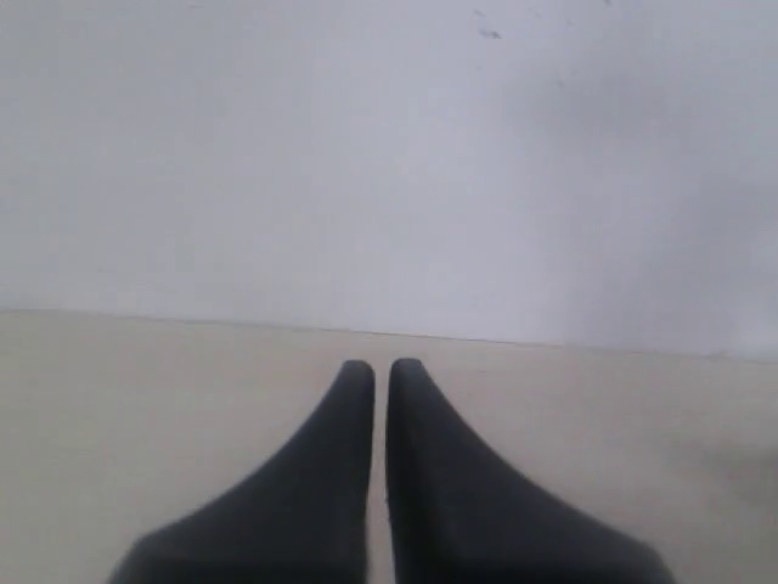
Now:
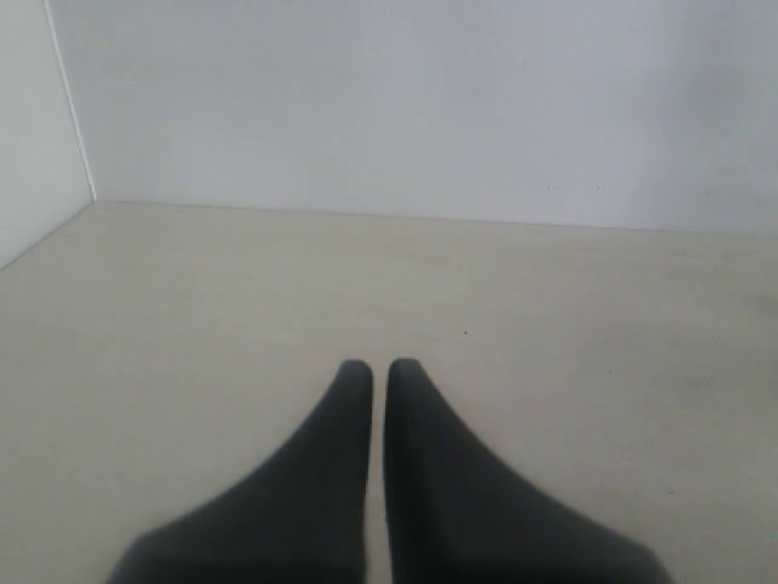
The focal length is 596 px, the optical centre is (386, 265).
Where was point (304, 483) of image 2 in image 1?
on the gripper
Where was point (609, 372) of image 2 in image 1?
hidden
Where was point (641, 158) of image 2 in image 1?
[561, 280]
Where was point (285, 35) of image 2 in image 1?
[191, 153]
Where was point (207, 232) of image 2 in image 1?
[103, 354]
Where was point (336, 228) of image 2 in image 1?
[249, 345]
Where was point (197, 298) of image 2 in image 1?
[86, 459]
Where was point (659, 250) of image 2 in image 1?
[579, 373]
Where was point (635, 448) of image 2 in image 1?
out of view
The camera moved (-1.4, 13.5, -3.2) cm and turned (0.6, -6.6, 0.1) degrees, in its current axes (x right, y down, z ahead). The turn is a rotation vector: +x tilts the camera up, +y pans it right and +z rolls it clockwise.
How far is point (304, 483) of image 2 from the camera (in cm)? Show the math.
In image 1: it moves with the camera, so can't triangulate
Depth by eye ≈ 7.0 cm
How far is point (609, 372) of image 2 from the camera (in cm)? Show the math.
In image 1: hidden, so can't triangulate
Depth by eye ≈ 45.6 cm
